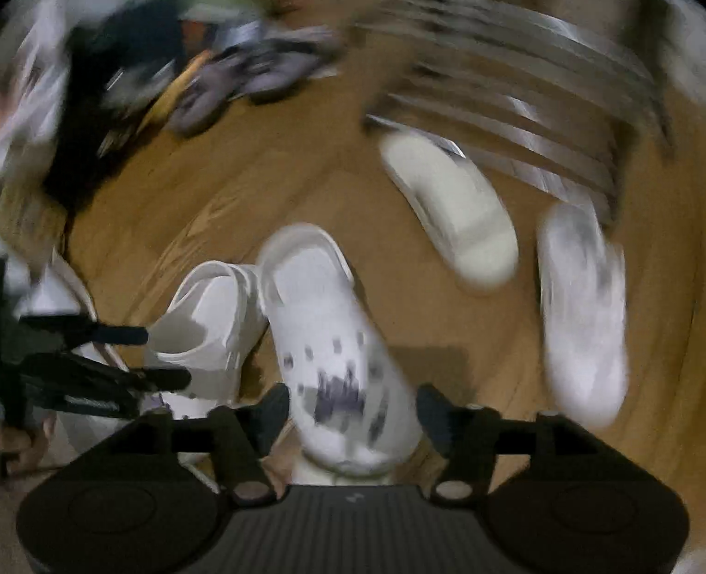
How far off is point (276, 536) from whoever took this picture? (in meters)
It's 0.042 meters away.

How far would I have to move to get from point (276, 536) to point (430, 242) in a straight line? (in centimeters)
Roughly 42.1 centimeters in a straight line.

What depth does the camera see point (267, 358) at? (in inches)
Approximately 15.4 inches.

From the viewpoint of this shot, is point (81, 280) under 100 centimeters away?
yes

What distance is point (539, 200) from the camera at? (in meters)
The camera is 0.449 meters from point (539, 200).

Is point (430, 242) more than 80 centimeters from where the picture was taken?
no

